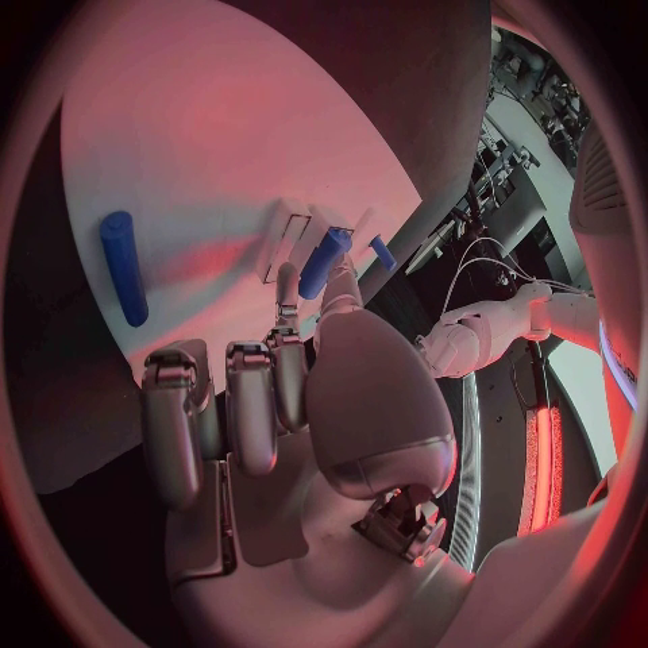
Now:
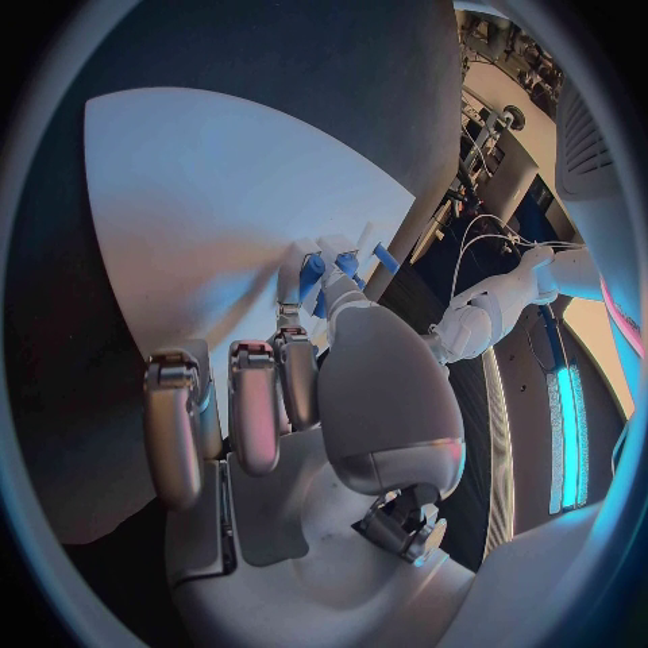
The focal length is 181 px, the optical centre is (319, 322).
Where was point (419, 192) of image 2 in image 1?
[426, 195]
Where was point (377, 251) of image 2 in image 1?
[375, 244]
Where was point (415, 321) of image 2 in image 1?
[404, 331]
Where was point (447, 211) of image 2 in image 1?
[449, 230]
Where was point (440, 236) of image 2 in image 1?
[439, 254]
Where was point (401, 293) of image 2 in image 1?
[393, 301]
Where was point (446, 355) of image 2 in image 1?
[430, 369]
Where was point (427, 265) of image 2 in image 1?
[421, 279]
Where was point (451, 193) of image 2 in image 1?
[457, 212]
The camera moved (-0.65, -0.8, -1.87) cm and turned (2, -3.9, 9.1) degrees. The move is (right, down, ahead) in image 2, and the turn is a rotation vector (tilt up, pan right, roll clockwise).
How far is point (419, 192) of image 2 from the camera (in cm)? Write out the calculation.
Same point in image 1: (426, 195)
Lens distortion: too large to triangulate
Depth: about 27.6 cm
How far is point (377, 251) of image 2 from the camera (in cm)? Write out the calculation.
Same point in image 1: (375, 244)
Lens distortion: too large to triangulate
Depth: about 24.8 cm
